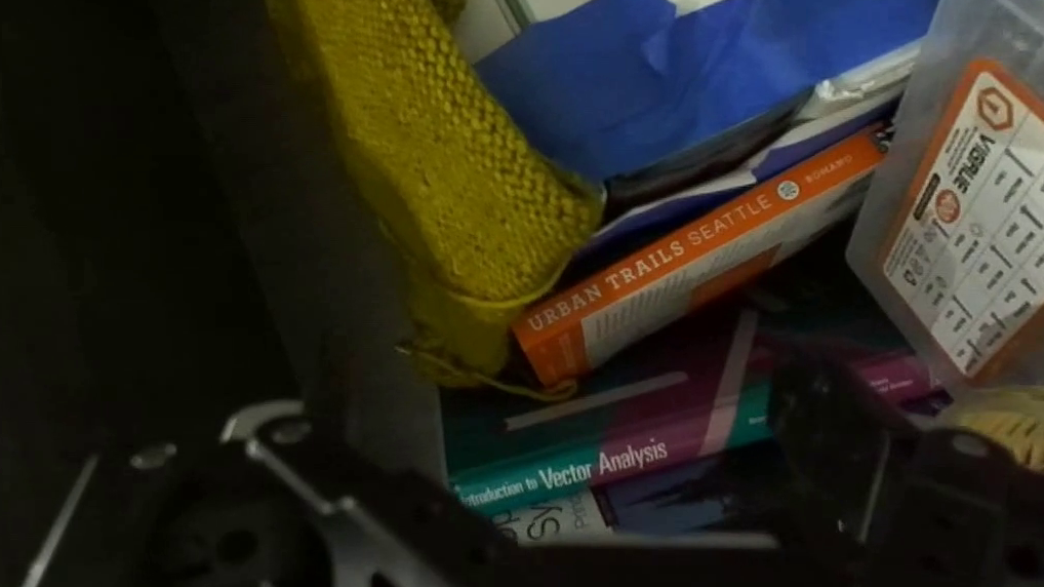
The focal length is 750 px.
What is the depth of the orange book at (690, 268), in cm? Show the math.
True size ~ 15.3 cm
Opposite edges: (526, 356), (872, 171)
Size in the image = sqrt((872 - 526)**2 + (356 - 171)**2) = 392 px
Distance from the camera = focal length * true size / size in the image = 750 * 15.3 / 392 = 29.3 cm
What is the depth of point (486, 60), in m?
0.273
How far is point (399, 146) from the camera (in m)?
0.259
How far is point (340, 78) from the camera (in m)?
0.273
